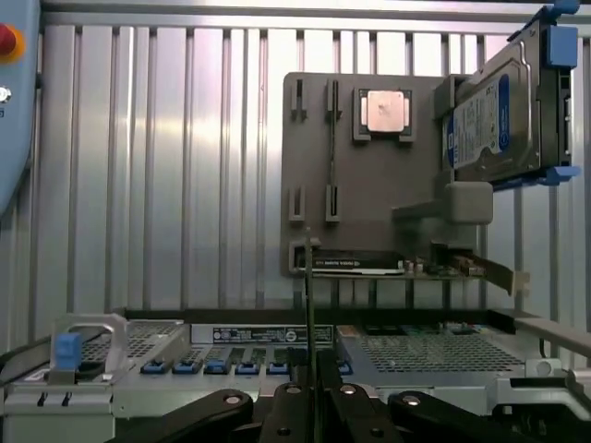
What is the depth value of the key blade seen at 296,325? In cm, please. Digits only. no key blade in this image
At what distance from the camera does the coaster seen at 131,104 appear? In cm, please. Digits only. can't see any coaster
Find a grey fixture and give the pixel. 368,185
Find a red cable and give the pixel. not visible
